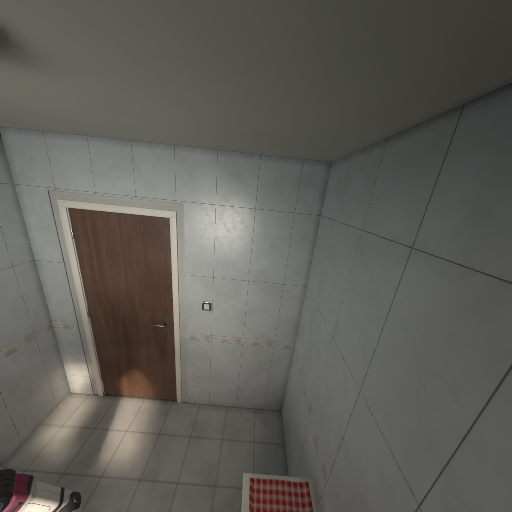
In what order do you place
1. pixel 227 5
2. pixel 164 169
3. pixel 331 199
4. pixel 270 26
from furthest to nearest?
pixel 164 169
pixel 331 199
pixel 270 26
pixel 227 5

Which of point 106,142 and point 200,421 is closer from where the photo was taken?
point 106,142

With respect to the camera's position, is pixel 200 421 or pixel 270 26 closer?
pixel 270 26

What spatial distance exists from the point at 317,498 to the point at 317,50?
182.7cm

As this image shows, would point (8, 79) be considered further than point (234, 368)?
No

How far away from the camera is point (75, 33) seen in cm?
37.5

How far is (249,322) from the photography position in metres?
1.76

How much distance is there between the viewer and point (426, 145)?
0.57m

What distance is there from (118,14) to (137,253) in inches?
59.79

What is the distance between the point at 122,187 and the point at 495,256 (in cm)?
186.4

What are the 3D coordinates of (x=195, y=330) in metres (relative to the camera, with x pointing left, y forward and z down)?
(0.568, 1.801, 0.699)

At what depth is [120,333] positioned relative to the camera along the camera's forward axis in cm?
183.9

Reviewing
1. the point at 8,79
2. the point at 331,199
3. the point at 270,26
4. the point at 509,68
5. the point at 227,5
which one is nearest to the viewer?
the point at 227,5

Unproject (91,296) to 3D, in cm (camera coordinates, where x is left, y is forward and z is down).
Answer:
(147.4, 171.9, 36.3)

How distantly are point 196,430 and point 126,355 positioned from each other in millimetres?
1005

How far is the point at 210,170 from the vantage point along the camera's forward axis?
137.2 cm

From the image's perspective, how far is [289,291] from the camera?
5.442 ft

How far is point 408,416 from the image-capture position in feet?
1.78

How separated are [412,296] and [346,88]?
588mm

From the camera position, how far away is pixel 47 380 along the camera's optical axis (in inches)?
71.42

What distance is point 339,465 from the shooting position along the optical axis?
0.87m

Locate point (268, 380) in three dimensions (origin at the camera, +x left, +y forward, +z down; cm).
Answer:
(-12.9, 197.8, 128.3)

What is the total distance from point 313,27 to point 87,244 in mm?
1956
